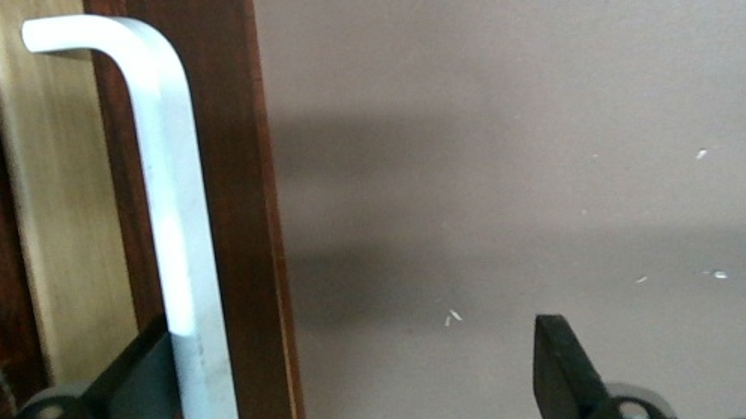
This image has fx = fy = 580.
Please give the horizontal and the vertical move that line up the jaws with the brass plate at pixel (42, 180).
(1) left 0.073 metres, down 0.052 metres
(2) right 0.073 metres, up 0.052 metres
(3) right 0.073 metres, down 0.052 metres
(4) left 0.073 metres, up 0.052 metres
(4)
